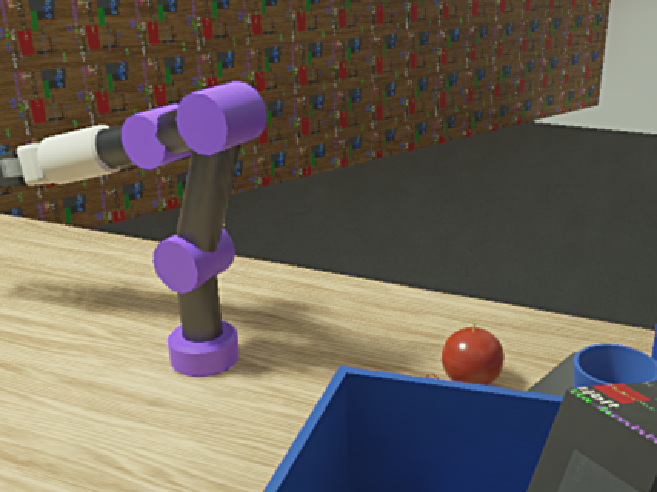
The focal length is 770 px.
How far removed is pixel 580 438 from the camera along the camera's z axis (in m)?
0.40

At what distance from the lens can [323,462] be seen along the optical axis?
57.3 centimetres

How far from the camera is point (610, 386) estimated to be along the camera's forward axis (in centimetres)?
43.8

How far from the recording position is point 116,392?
2.682 feet

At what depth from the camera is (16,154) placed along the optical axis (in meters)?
0.91

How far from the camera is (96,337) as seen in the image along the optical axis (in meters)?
0.93

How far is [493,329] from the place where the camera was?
36.03 inches

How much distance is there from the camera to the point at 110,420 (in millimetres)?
772

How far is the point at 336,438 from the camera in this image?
0.60 metres
